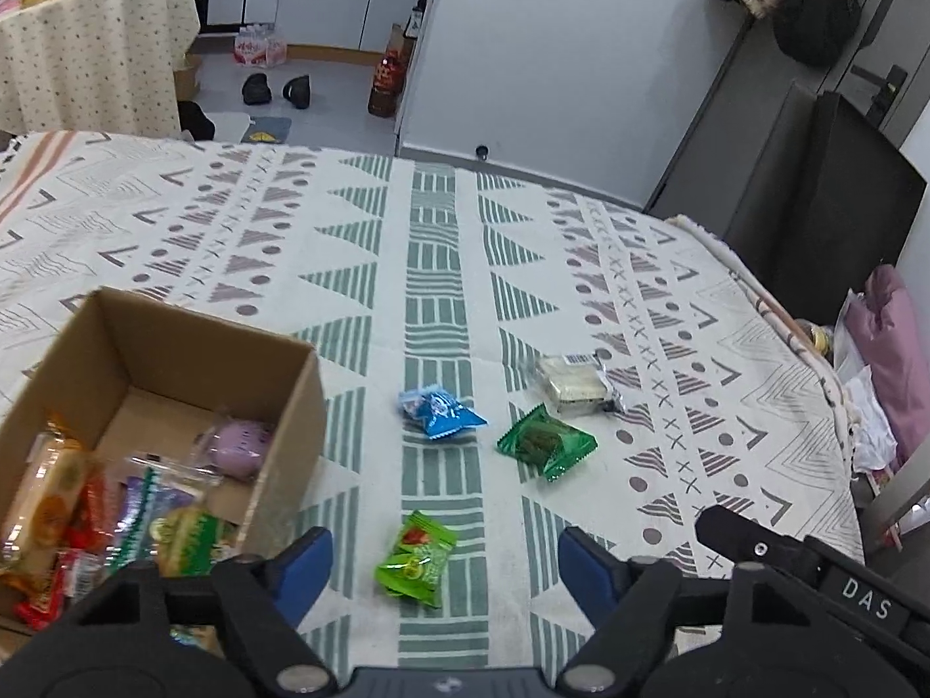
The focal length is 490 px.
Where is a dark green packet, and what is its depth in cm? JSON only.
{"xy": [546, 442], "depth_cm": 34.2}
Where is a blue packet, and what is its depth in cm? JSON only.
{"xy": [439, 411], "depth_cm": 33.4}
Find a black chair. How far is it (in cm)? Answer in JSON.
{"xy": [828, 198], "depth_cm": 54.3}
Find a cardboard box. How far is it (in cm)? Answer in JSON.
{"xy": [296, 401], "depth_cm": 22.3}
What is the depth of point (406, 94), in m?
1.50
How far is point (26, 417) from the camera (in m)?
0.19
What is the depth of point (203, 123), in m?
1.30
